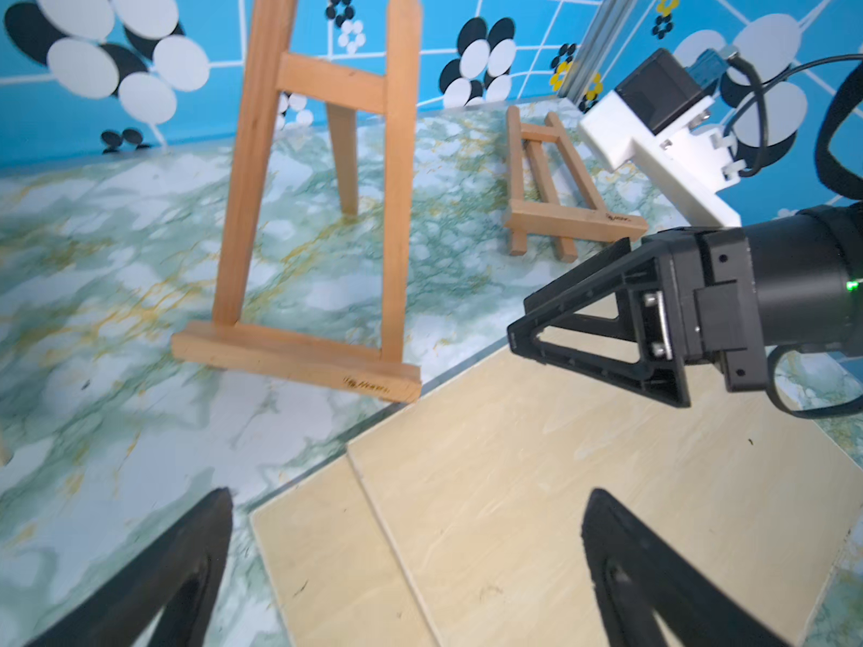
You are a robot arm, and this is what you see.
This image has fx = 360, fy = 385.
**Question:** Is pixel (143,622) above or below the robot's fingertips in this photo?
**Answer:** Below.

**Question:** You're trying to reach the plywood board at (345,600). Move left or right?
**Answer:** Left.

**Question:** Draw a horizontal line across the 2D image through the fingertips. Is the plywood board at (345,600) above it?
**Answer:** No.

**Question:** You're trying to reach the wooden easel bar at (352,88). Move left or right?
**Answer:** Left.

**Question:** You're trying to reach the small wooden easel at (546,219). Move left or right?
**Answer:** Right.

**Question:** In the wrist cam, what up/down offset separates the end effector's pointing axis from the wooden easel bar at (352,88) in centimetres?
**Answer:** Up by 9.8cm.

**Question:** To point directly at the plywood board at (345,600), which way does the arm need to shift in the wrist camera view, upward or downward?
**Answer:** Down.

